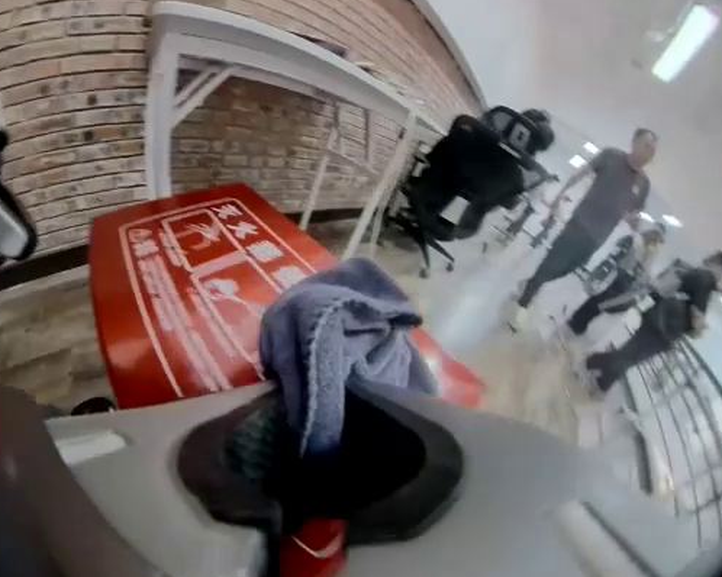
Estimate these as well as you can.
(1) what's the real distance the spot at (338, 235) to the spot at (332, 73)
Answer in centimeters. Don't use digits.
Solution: One hundred ten centimetres
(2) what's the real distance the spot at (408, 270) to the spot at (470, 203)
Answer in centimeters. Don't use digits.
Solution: Fifty-four centimetres
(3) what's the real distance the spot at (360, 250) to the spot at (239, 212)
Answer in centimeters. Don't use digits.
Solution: One hundred seventeen centimetres
